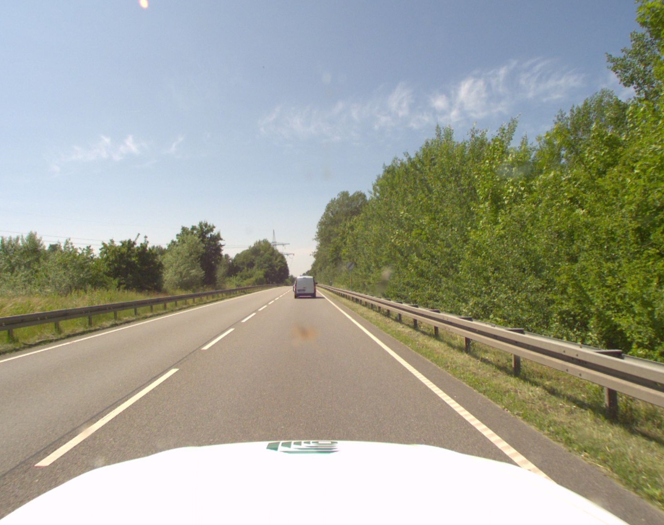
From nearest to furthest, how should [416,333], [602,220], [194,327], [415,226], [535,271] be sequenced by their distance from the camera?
[602,220] → [535,271] → [416,333] → [194,327] → [415,226]

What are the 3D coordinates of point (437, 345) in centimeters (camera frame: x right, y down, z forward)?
(218, 172, 939)

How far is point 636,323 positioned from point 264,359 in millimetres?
6324

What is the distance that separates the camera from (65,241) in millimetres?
26874

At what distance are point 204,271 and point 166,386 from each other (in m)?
42.3

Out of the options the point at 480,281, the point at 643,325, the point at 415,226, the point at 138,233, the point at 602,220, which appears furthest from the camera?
the point at 138,233

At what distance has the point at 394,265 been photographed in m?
22.0

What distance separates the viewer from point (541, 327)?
10.0 meters

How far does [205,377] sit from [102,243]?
30.8 meters

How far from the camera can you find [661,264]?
291 inches

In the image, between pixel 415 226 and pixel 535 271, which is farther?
pixel 415 226

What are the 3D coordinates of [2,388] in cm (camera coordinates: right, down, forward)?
(-475, 178, 586)

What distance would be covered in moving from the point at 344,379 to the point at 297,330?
6.28 meters

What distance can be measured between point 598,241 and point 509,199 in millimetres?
4899

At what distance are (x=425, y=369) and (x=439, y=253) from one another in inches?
377

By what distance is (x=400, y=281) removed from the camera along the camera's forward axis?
2149 centimetres

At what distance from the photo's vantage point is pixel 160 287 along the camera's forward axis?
34517mm

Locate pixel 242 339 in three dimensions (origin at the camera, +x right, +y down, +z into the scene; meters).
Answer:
(-2.27, 1.91, 10.71)

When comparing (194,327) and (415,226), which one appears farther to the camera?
(415,226)

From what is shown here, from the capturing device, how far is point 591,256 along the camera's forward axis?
28.5 ft

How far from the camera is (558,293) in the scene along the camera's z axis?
31.4 feet

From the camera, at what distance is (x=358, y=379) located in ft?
21.6

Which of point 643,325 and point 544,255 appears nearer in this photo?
point 643,325
